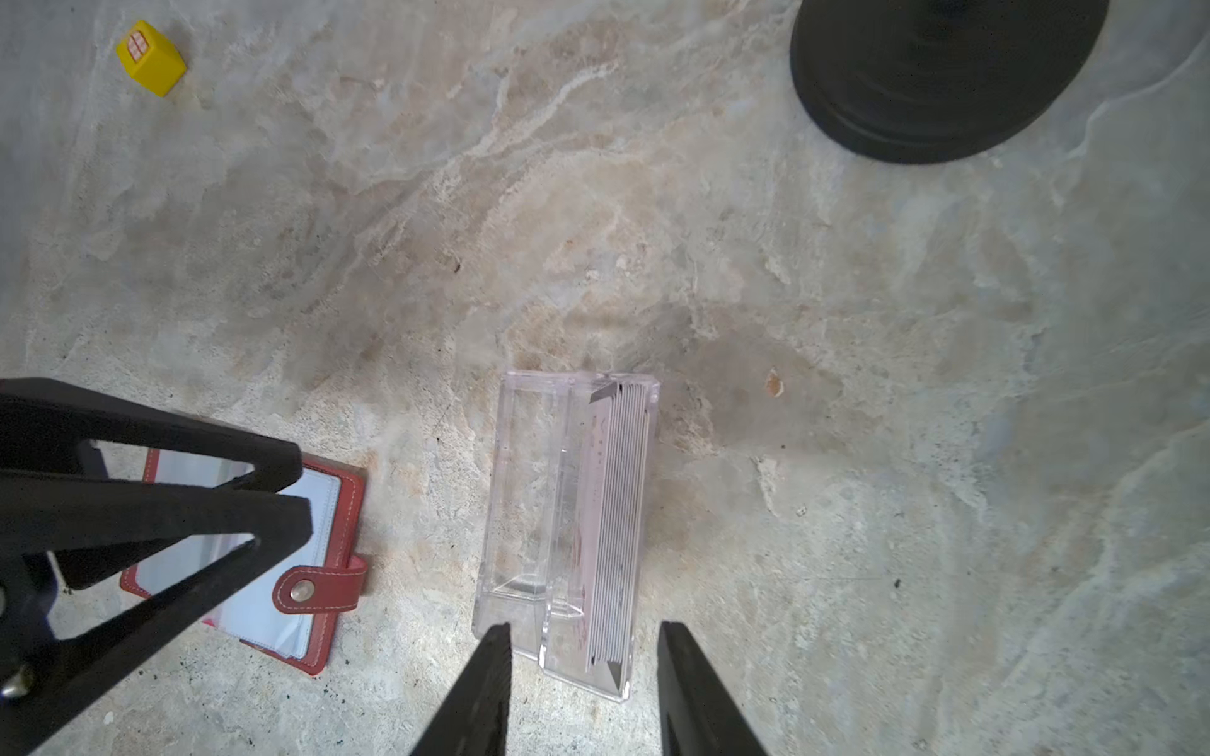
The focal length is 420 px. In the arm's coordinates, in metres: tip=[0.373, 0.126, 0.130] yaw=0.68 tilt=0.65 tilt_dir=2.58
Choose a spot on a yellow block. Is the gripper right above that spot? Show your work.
Yellow block: at (151, 58)
Spot straight below the gripper: (635, 554)
Offset right in the image ≈ -0.321 m
Offset up in the image ≈ 0.301 m
Image right, in the arm's axes = (cos(yaw), sin(yaw)) = (cos(0.68), sin(0.68)) = (0.778, 0.629)
Image up, in the arm's axes = (-sin(yaw), cos(yaw)) = (-0.629, 0.778)
Move = offset right × image right + offset up × image up = -0.321 × (0.778, 0.629) + 0.301 × (-0.629, 0.778) = (-0.439, 0.032) m
New position = tip + move = (0.373, 0.126) + (-0.439, 0.032) = (-0.066, 0.158) m
Distance to move = √((-0.439)² + 0.032²) = 0.440 m
Lined up (within 0.02 m)? 0.440 ≥ 0.02, so no
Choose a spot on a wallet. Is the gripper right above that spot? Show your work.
Wallet: at (350, 516)
Spot straight below the gripper: (635, 554)
Offset right in the image ≈ -0.159 m
Offset up in the image ≈ 0.014 m
Image right, in the arm's axes = (cos(yaw), sin(yaw)) = (cos(0.68), sin(0.68)) = (0.778, 0.629)
Image up, in the arm's axes = (-sin(yaw), cos(yaw)) = (-0.629, 0.778)
Move = offset right × image right + offset up × image up = -0.159 × (0.778, 0.629) + 0.014 × (-0.629, 0.778) = (-0.133, -0.089) m
New position = tip + move = (0.373, 0.126) + (-0.133, -0.089) = (0.240, 0.037) m
Distance to move = √((-0.133)² + (-0.089)²) = 0.160 m
Lined up (within 0.02 m)? 0.160 ≥ 0.02, so no
